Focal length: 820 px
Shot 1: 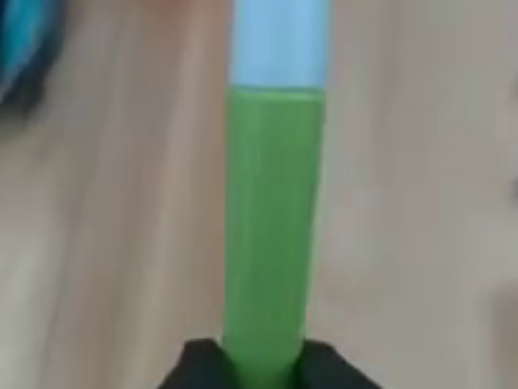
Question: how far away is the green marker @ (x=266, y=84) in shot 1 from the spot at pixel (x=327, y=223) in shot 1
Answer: 24.4 cm or so.

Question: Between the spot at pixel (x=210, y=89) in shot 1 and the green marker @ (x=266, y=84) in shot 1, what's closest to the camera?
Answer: The green marker @ (x=266, y=84) in shot 1 is in front.

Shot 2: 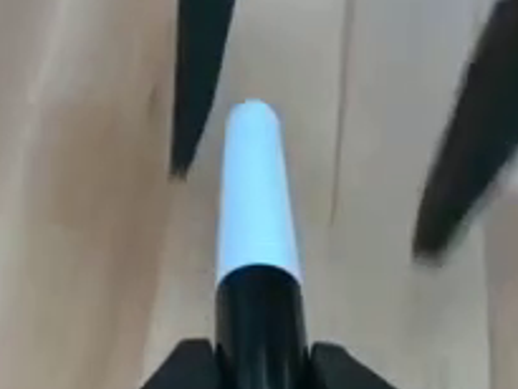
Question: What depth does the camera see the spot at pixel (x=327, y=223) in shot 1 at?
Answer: It's roughly 33.1 cm from the lens.

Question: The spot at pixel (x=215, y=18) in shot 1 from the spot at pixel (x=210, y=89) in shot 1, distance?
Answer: Straight line: 4.4 cm.

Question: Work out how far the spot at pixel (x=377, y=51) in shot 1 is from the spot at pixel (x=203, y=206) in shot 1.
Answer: 11.9 cm or so.

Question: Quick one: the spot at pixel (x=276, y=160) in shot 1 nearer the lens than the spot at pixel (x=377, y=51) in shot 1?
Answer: Yes.

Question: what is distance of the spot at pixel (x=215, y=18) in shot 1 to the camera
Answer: Approximately 39.0 cm.

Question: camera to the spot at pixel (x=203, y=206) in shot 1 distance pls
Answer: Roughly 32.9 cm from the viewpoint.

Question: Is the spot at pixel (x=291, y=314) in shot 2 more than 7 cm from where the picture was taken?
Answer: Yes.

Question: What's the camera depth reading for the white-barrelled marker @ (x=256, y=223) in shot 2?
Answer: 11.9 cm from the camera.

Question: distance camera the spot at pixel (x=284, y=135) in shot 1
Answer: Looks like 9.1 cm.

